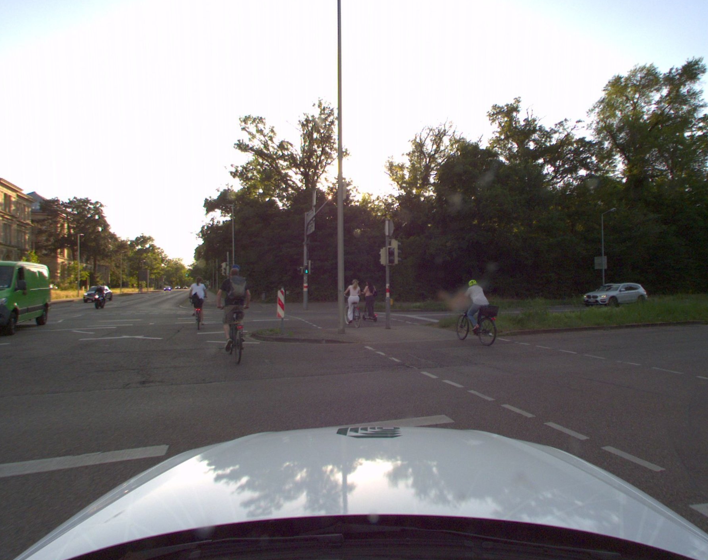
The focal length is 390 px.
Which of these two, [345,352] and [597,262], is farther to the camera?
[597,262]

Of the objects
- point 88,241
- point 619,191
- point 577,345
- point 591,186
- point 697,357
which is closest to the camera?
point 697,357

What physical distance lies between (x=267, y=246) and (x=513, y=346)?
1057 inches

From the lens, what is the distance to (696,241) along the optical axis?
135ft

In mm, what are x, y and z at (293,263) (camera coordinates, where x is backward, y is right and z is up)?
(-36170, -5547, 1542)

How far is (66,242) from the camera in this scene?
7195 cm

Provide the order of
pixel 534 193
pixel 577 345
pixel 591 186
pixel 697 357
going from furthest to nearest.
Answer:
1. pixel 591 186
2. pixel 534 193
3. pixel 577 345
4. pixel 697 357

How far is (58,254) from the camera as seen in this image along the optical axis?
2770 inches

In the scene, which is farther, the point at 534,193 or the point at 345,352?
the point at 534,193

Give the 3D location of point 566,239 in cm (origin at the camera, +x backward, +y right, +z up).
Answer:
(-3006, 1678, 314)

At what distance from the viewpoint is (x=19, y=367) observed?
287 inches

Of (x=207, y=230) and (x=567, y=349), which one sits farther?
(x=207, y=230)

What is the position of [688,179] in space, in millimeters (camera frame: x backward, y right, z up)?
(-34243, 30435, 8974)

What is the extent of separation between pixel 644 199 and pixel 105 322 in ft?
176

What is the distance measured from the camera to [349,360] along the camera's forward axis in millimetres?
7817

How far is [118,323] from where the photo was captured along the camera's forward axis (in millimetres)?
15942

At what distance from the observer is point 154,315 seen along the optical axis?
21.1 metres

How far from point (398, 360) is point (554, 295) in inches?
1204

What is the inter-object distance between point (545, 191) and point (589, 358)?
1133 inches

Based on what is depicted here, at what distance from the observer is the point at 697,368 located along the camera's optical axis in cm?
697

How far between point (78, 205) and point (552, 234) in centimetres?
8257

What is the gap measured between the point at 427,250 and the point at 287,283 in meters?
11.7

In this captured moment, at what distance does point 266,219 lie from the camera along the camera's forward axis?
114 feet
